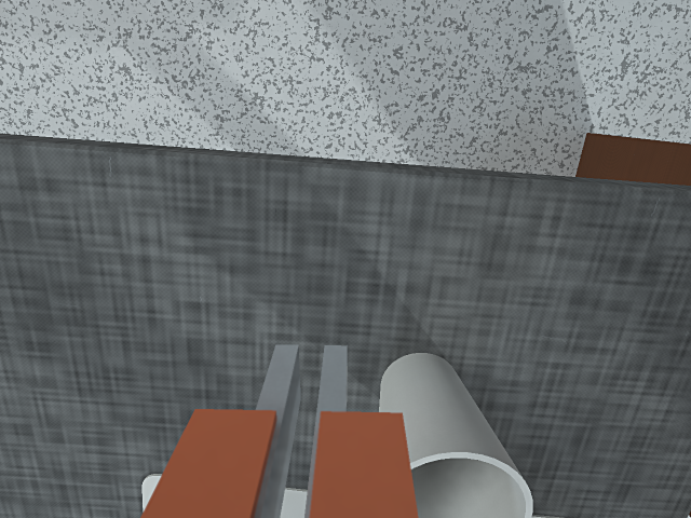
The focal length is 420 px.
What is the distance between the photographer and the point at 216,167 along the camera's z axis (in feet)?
0.710

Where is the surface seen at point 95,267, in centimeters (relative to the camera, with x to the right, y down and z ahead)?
(-14.1, 0.5, 23.6)

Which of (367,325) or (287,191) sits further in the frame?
(367,325)

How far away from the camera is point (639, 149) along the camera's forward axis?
86.5 centimetres

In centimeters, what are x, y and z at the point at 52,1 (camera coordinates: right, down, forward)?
(-67.7, -59.5, 96.8)

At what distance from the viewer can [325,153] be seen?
1.082 metres

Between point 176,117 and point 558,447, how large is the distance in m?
1.074

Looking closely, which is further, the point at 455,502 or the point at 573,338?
the point at 573,338

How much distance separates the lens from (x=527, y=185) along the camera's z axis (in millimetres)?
219

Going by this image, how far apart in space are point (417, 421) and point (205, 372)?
137 millimetres

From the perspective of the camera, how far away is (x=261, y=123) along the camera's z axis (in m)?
1.057

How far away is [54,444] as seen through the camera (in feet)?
0.918

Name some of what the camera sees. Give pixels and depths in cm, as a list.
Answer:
- cup (448, 435): 17.8 cm

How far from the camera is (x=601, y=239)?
0.749 feet

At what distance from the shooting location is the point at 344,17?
0.976 m

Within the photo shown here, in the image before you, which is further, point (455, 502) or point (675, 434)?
point (675, 434)

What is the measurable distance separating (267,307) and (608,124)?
3.722ft

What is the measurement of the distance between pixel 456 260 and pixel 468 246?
0.010 metres
